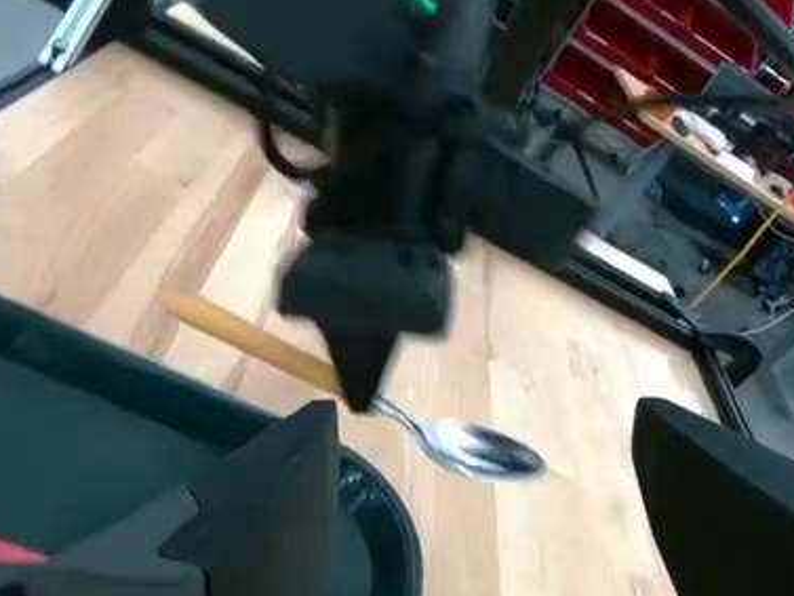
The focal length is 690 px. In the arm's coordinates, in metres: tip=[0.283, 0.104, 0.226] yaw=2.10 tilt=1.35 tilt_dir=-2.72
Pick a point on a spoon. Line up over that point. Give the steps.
Spoon: pixel (468, 449)
Spot straight below the gripper: below the picture
Gap right in the picture ≈ 0.087 m
Gap up in the picture ≈ 0.151 m
Picture right, in the arm's axes = (cos(yaw), sin(yaw)) = (cos(2.10), sin(2.10)) = (-0.505, 0.863)
Picture up, in the arm's axes = (-sin(yaw), cos(yaw)) = (-0.863, -0.505)
Move = gap right × picture right + gap up × picture up = 0.087 × (-0.505, 0.863) + 0.151 × (-0.863, -0.505) = (-0.174, -0.001) m
Target = tip + move = (0.283, 0.104) + (-0.174, -0.001) = (0.109, 0.103) m
Length of the move = √((-0.174)² + (-0.001)²) = 0.174 m
Lined up to begin with (within 0.02 m)? 0.174 ≥ 0.02, so no
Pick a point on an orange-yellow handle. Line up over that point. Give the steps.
Orange-yellow handle: pixel (304, 369)
Spot straight below the gripper: below the picture
Gap right in the picture ≈ 0.000 m
Gap up in the picture ≈ 0.161 m
Picture right, in the arm's axes = (cos(yaw), sin(yaw)) = (cos(2.10), sin(2.10)) = (-0.505, 0.863)
Picture up, in the arm's axes = (-sin(yaw), cos(yaw)) = (-0.863, -0.505)
Move = gap right × picture right + gap up × picture up = 0.000 × (-0.505, 0.863) + 0.161 × (-0.863, -0.505) = (-0.139, -0.081) m
Target = tip + move = (0.283, 0.104) + (-0.139, -0.081) = (0.144, 0.023) m
Length of the move = √((-0.139)² + (-0.081)²) = 0.161 m
Lined up to begin with (within 0.02 m)? 0.161 ≥ 0.02, so no
